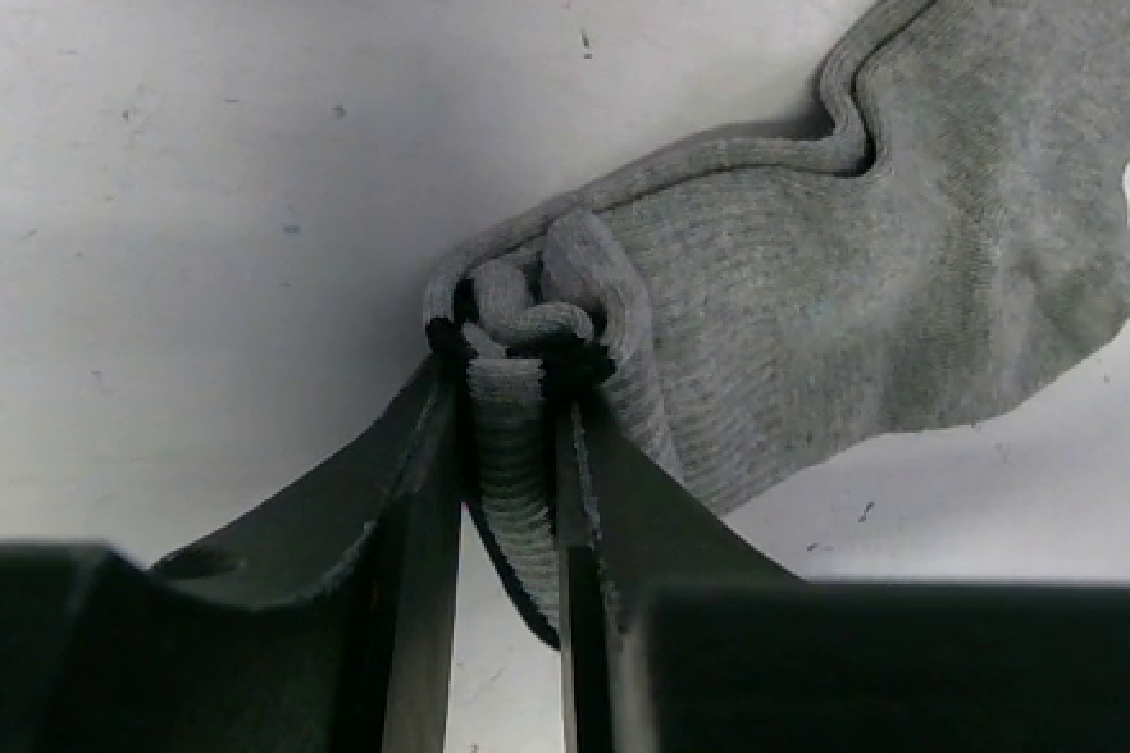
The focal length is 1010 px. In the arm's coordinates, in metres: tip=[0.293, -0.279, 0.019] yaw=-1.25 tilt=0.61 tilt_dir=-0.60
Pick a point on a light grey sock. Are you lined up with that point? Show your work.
Light grey sock: at (790, 300)
Spot straight below the gripper: (515, 381)
Offset right in the picture ~ 0.054 m
Offset up in the picture ~ -0.002 m
Picture right, in the arm's axes = (cos(yaw), sin(yaw)) = (cos(-1.25), sin(-1.25)) = (0.315, -0.949)
Picture up, in the arm's axes = (-sin(yaw), cos(yaw)) = (0.949, 0.315)
Move = offset right * picture right + offset up * picture up = 0.054 * (0.315, -0.949) + (-0.002) * (0.949, 0.315) = (0.015, -0.052) m
Goal = tip + move = (0.293, -0.279) + (0.015, -0.052) = (0.308, -0.331) m
Distance to move = sqrt(0.015**2 + (-0.052)**2) = 0.054 m
Lined up (within 0.02 m)? 0.054 >= 0.02, so no
